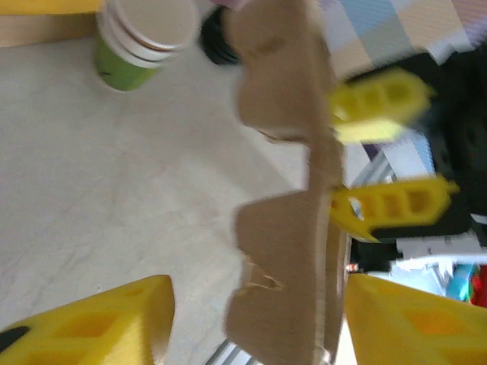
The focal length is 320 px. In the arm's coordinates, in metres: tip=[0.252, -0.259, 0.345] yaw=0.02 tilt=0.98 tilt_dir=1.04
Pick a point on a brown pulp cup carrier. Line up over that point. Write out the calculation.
Brown pulp cup carrier: pixel (298, 304)
Spot straight below the gripper: (70, 284)
Gap right in the picture ≈ 0.022 m
Gap up in the picture ≈ -0.004 m
Picture right, in the arm's axes = (cos(yaw), sin(yaw)) = (cos(0.02), sin(0.02)) = (1.000, 0.020)
Picture up, in the arm's axes = (-sin(yaw), cos(yaw)) = (-0.020, 1.000)
Move = gap right × picture right + gap up × picture up = 0.022 × (1.000, 0.020) + (-0.004) × (-0.020, 1.000) = (0.022, -0.004) m
Goal = tip + move = (0.252, -0.259) + (0.022, -0.004) = (0.274, -0.263) m
Length of the move = √(0.022² + (-0.004)²) = 0.022 m
Already lined up (within 0.02 m)? 0.022 ≥ 0.02, so no
